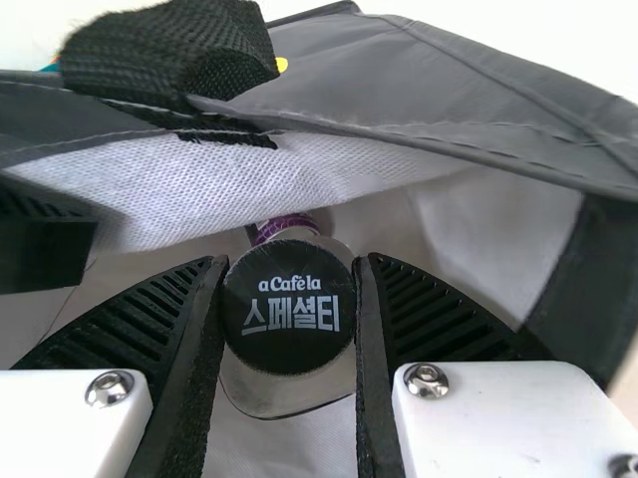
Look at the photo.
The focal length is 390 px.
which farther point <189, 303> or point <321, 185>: point <321, 185>
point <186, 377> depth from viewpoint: 3 in
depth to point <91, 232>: 4 in
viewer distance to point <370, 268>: 4 in
